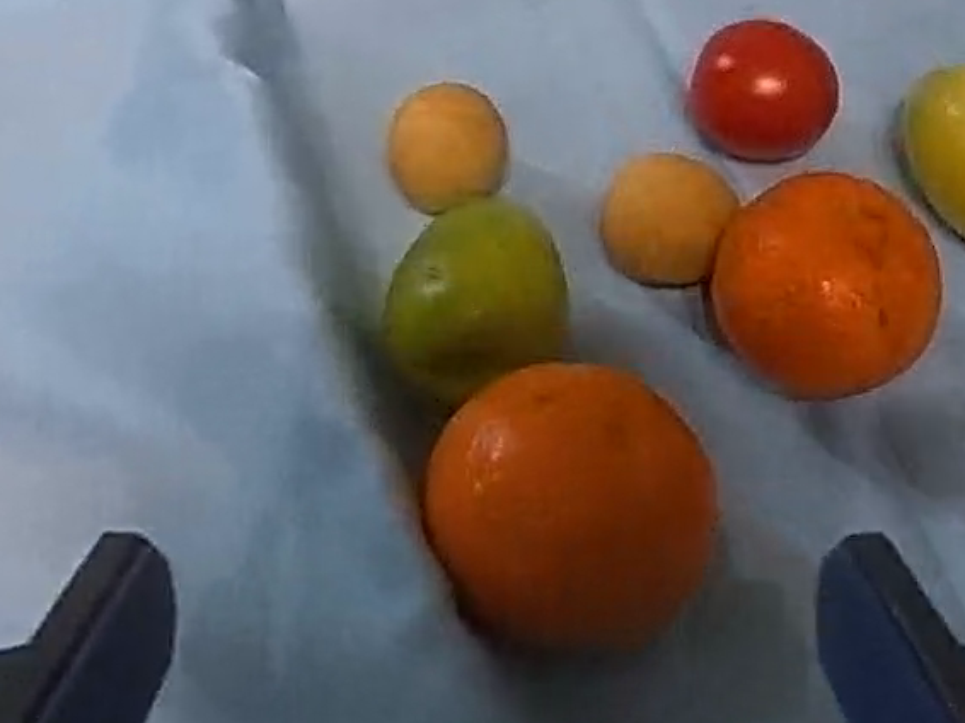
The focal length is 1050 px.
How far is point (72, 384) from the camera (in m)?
0.192
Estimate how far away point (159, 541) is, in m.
0.173
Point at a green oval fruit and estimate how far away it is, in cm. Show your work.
Position in the image: (474, 297)
Endpoints: (384, 339), (558, 256)
Span in the image = √((558 − 384)² + (339 − 256)²) = 193 px
Actual span ≈ 3.4 cm
Depth = focal length × actual span ÷ span in the image = 1050 × 3.4 ÷ 193 = 18.5 cm
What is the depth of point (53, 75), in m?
0.231
